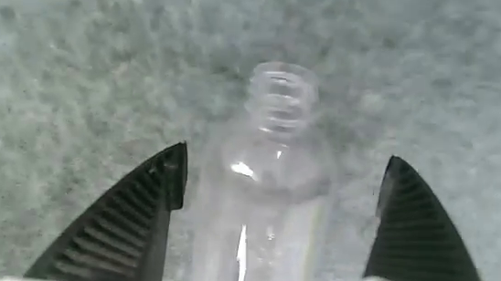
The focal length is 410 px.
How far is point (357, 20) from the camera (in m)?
0.135
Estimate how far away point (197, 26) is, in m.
0.133
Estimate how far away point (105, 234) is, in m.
0.093
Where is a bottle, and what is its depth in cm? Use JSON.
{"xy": [262, 197], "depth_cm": 14.8}
